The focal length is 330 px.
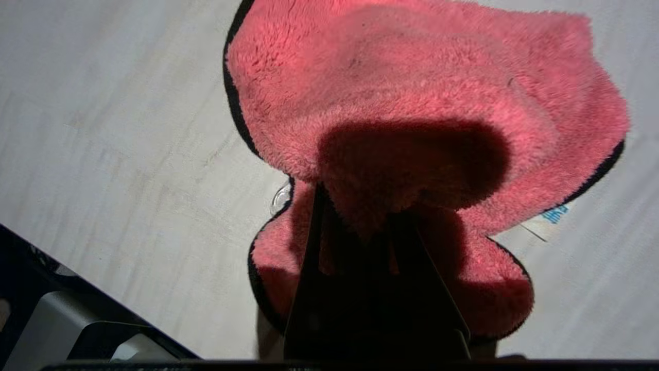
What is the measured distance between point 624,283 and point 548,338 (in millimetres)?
44

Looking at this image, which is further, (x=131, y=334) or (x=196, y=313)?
(x=131, y=334)

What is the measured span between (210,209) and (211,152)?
0.03 m

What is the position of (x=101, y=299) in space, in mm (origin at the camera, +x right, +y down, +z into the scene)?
(-207, 101, 296)

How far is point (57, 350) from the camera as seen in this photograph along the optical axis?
0.27 metres

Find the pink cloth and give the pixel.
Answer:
(412, 103)

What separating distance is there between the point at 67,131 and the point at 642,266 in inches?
12.53

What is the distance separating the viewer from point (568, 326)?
16.1cm

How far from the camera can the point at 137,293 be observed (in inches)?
7.30

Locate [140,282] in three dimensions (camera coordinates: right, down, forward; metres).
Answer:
(-0.108, 0.054, 0.186)

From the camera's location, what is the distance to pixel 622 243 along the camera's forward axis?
0.16 metres

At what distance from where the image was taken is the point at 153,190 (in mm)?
188

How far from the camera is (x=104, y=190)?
0.625 ft

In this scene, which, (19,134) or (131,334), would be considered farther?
(131,334)

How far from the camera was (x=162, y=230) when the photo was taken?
0.18 meters

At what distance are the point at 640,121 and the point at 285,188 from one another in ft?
0.58

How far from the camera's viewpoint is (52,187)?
0.19 meters

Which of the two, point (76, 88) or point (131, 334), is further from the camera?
point (131, 334)
